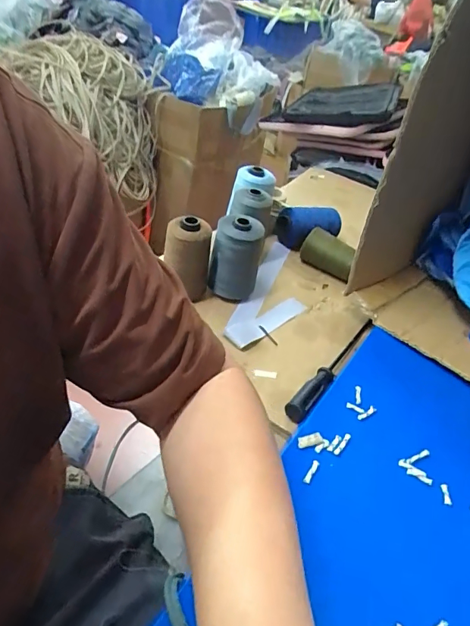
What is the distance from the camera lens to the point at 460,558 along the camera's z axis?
39.4 cm

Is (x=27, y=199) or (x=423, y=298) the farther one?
(x=423, y=298)

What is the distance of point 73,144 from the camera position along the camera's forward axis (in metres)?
0.249

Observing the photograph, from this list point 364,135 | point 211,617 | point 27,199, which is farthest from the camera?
point 364,135

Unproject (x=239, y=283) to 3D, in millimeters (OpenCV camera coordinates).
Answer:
(7, -42, 638)

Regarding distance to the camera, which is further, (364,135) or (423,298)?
(364,135)

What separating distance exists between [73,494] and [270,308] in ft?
1.164

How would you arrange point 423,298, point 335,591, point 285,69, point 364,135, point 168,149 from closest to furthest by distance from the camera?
point 335,591, point 423,298, point 364,135, point 168,149, point 285,69

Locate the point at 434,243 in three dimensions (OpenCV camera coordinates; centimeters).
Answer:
(32.7, -11.3, 72.3)

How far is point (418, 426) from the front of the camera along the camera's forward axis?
1.648 feet

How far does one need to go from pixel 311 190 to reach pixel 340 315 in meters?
0.488

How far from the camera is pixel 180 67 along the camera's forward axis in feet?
4.874

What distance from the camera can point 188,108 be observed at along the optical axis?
1.441m

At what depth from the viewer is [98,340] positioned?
0.269 metres

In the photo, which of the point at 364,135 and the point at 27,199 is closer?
the point at 27,199

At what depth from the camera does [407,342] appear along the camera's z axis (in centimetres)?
60.9

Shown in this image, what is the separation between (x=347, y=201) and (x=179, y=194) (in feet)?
2.666

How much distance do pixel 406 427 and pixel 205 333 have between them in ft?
0.990

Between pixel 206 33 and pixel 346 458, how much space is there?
5.451ft

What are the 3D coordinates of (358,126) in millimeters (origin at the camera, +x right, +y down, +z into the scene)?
(298, -450, 1069)

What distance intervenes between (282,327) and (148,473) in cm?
75.8

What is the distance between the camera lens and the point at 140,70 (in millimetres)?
1466

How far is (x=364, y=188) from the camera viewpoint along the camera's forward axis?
1063 millimetres
